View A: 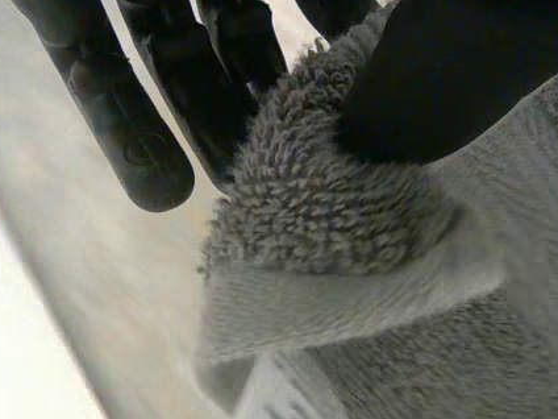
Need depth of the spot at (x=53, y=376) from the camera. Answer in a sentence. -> I'd estimate 21.9 inches.
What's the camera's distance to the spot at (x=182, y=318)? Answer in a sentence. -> It's about 22.3 inches away.
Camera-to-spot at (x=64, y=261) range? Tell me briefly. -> 23.3 inches, roughly.
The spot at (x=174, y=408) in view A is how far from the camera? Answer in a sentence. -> That's 21.6 inches.
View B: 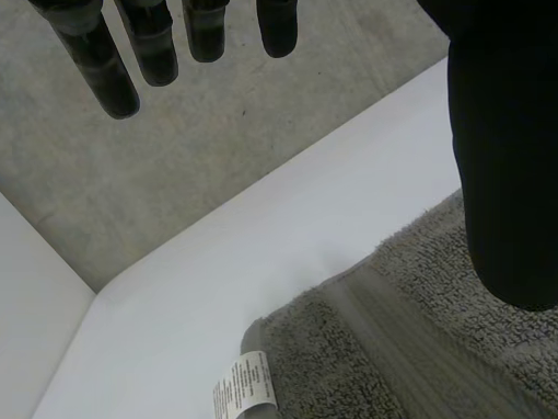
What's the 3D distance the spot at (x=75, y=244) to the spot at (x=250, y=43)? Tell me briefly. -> About 16.0 inches, straight-line.
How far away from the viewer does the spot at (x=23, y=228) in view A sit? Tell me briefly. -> Around 23.7 inches.
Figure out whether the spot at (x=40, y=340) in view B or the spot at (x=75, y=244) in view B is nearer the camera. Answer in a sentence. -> The spot at (x=40, y=340) in view B is nearer the lens.
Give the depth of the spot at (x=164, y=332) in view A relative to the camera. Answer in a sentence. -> It's 22.3 inches away.
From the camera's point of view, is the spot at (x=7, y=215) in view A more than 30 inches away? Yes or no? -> No.
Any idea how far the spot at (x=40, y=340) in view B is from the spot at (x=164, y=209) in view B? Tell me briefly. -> Straight line: 10.0 inches.
